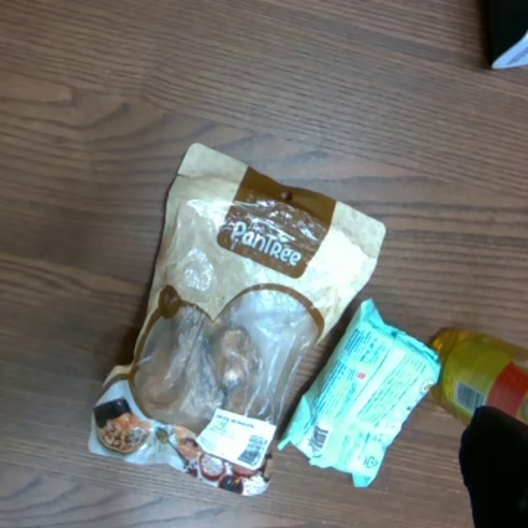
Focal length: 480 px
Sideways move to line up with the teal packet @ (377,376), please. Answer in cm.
right: 12.1 centimeters
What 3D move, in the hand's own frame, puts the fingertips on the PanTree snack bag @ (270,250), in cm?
right: 4.4 centimeters, down: 6.4 centimeters and forward: 23.2 centimeters
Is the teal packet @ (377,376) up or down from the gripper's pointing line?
down
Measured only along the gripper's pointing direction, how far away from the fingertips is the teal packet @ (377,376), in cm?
roughly 19.7 centimeters
